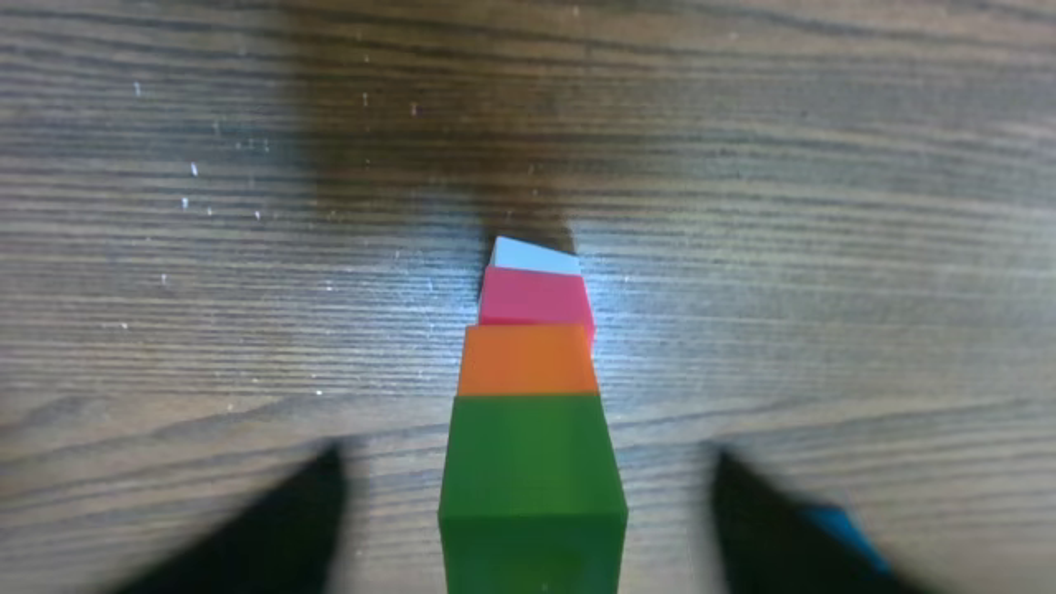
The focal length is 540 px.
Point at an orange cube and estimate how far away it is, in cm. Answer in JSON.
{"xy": [527, 358], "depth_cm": 10.5}
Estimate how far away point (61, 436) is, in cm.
19.4
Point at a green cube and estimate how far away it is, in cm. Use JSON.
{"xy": [532, 479], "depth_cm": 7.8}
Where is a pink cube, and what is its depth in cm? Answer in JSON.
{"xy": [535, 297], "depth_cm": 13.0}
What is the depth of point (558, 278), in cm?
14.0
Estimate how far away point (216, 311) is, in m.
0.173
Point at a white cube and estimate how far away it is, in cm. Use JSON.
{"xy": [535, 256], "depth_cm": 16.2}
